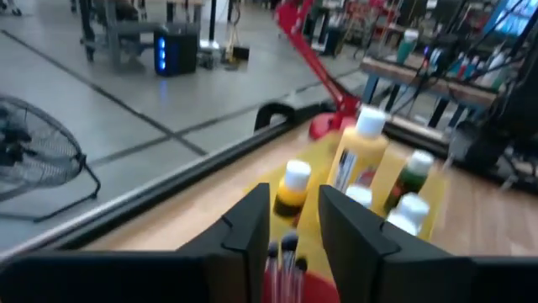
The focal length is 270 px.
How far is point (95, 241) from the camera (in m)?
0.286
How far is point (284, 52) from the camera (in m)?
5.255
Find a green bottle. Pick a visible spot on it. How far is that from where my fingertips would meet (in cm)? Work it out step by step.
Where the fingertips would meet: at (296, 201), depth ≈ 11.0 cm
Green bottle: at (414, 173), depth ≈ 36.6 cm
Forward = object depth - fingertip depth = 36.6 - 11.0 = 25.6 cm
Right of the fingertips ≈ 18.4 cm
Down from the fingertips ≈ 0.8 cm
Total distance = √(forward² + right² + down²) = √(25.6² + 18.4² + 0.8²) = 31.5 cm
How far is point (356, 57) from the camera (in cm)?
574.1
